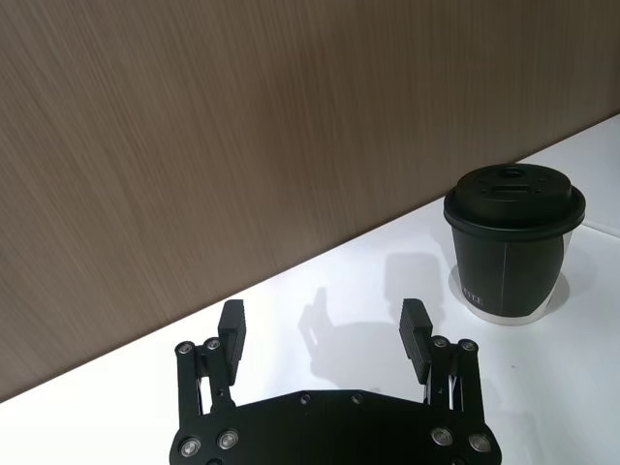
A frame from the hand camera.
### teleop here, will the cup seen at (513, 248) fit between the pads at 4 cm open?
no

